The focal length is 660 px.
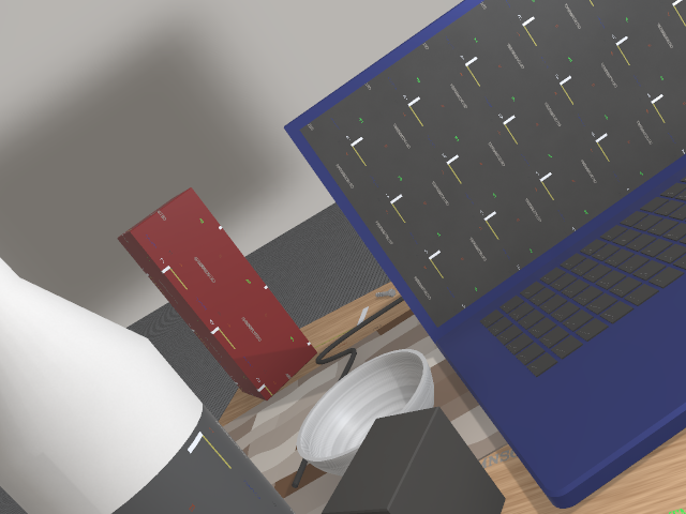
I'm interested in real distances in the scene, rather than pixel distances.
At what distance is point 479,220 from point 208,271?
279mm

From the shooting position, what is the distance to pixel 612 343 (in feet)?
1.263

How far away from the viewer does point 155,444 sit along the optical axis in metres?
0.252

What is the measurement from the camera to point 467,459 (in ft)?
1.104

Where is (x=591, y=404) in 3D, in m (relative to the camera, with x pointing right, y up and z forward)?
(0.133, -0.079, 0.351)

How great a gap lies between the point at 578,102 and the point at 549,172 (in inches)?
2.33

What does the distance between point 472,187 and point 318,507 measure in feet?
0.859

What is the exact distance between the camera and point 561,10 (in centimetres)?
50.4

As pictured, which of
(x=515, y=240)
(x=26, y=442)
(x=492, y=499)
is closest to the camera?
(x=26, y=442)

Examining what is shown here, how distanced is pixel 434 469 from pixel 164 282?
0.414 metres

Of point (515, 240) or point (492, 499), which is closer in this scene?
point (492, 499)

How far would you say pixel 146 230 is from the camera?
2.067 feet

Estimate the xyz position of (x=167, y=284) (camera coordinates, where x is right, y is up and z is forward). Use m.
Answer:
(-0.171, -0.027, 0.654)

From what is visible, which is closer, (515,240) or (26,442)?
(26,442)

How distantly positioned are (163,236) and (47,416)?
412 millimetres

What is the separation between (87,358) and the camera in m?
0.250

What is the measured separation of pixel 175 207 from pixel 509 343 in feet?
1.156

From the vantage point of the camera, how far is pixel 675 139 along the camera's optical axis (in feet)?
1.701

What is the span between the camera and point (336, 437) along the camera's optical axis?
1.583 ft

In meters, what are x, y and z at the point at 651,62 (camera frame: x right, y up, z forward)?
(0.242, 0.153, 0.511)

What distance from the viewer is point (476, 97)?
1.669 feet

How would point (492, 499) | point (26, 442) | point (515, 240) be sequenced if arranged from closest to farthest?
point (26, 442)
point (492, 499)
point (515, 240)
